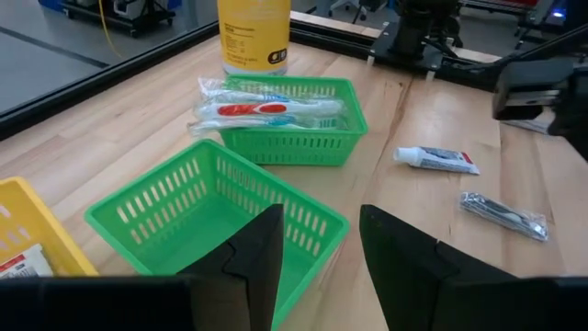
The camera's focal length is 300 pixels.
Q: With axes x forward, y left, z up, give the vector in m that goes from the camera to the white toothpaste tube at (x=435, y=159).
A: (0.336, -0.158, 0.010)
